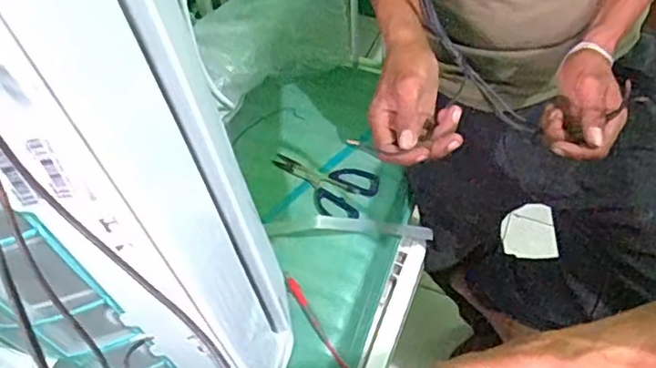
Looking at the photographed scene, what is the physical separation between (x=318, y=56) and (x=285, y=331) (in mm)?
508

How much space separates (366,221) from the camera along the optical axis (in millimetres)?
908

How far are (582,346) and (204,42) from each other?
821mm

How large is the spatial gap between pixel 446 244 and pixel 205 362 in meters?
0.551

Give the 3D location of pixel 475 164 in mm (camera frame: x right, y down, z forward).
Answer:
(208, -28, 856)

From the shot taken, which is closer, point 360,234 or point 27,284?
point 27,284

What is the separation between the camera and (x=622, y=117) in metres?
0.574

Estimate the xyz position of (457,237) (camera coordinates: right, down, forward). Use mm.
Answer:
(218, 90, 1019)

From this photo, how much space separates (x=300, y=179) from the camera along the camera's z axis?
96.2cm

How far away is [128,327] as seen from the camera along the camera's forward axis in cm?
51.7

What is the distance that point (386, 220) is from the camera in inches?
38.38

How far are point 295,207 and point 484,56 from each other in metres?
0.359

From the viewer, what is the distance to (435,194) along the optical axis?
0.956 meters

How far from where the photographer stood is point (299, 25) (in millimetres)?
1036

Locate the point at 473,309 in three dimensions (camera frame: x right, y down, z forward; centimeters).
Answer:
(29.3, 25.2, 121.9)

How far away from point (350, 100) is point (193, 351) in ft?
1.962

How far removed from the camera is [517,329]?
3.655 feet

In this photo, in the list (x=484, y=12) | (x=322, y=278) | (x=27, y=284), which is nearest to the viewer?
(x=27, y=284)

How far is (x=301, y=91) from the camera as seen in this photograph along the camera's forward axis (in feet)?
3.403

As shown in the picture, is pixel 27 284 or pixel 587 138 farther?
pixel 587 138

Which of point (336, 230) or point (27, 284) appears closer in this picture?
point (27, 284)

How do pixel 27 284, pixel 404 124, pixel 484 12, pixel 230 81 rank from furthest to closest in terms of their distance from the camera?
pixel 230 81, pixel 484 12, pixel 404 124, pixel 27 284

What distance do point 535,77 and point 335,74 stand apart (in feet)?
1.345
